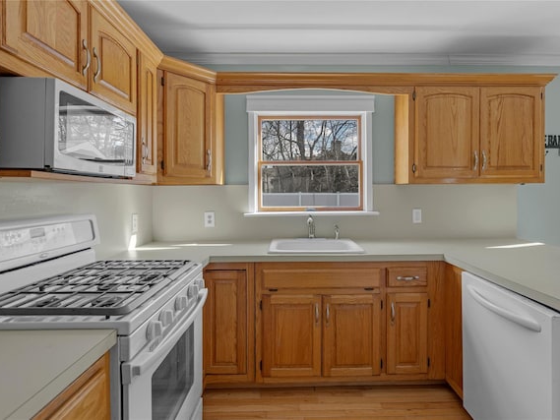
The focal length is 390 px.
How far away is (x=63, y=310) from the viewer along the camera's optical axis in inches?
45.6

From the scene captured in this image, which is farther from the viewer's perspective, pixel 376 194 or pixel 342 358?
pixel 376 194

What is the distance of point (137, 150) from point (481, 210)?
2.51m

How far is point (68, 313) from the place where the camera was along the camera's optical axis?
1157 millimetres

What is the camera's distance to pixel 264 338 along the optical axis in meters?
2.37

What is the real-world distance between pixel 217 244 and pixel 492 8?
7.46ft

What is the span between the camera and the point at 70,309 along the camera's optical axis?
116 cm

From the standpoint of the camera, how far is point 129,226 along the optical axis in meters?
2.57

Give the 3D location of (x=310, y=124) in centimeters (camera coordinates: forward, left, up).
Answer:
(310, -24, 68)

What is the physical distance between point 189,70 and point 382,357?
85.0 inches

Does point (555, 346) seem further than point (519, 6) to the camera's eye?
No

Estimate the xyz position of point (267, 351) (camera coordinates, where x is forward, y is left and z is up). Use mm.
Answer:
(2371, 76, -856)

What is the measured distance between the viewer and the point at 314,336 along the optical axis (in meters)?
2.36

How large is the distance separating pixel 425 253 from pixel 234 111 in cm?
172

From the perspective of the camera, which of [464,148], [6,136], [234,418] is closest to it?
[6,136]

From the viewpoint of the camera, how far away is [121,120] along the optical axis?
5.79 ft

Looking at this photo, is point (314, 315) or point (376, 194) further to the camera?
point (376, 194)

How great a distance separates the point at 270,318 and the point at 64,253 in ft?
3.83

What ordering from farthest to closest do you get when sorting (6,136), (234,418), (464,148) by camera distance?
1. (464,148)
2. (234,418)
3. (6,136)

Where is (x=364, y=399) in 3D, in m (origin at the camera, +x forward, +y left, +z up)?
(2.32, -0.51, -1.13)

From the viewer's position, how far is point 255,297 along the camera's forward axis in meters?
2.35

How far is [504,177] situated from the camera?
2.68 meters

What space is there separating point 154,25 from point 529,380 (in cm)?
273
